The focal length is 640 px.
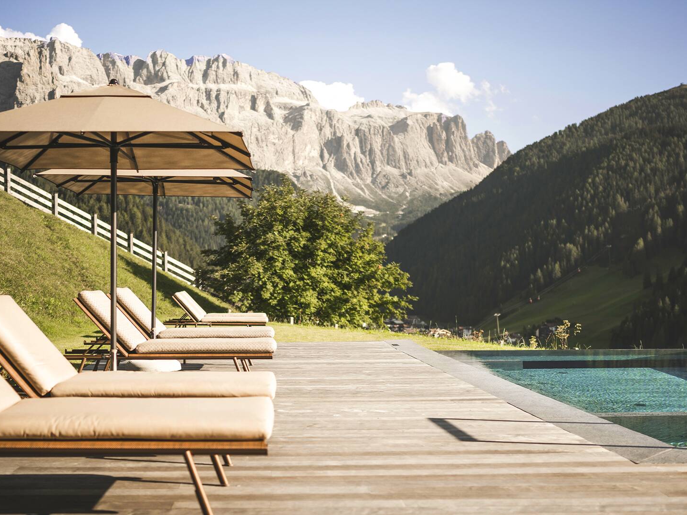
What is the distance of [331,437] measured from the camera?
420 cm

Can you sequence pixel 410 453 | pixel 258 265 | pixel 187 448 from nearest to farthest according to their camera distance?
1. pixel 187 448
2. pixel 410 453
3. pixel 258 265

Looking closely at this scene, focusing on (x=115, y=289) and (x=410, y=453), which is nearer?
(x=410, y=453)

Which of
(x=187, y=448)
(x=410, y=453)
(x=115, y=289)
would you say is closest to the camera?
(x=187, y=448)

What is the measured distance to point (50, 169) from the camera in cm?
743

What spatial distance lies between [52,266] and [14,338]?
1358cm

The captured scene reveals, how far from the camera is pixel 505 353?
10901 millimetres

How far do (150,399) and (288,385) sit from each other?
319 cm

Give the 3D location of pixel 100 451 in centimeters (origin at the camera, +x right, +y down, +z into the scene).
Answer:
(-103, 82, 270)

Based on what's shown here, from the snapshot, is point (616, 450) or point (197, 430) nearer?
point (197, 430)

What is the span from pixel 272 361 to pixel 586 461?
5168 millimetres

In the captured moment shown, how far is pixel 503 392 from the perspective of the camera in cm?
588

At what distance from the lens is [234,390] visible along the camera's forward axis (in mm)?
3536

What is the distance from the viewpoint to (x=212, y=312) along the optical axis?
22.3 m

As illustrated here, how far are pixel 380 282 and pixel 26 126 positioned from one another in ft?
74.4

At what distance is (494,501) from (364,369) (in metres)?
4.60

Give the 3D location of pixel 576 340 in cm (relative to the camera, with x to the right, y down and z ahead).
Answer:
(2873, 1023, 7847)

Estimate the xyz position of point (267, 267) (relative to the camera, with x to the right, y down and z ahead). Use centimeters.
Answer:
(-243, 32, 2046)

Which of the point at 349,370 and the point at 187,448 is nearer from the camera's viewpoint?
the point at 187,448

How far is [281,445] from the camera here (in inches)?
157

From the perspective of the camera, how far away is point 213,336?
6897 millimetres

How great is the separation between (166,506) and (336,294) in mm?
20359

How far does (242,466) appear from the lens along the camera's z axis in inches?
138
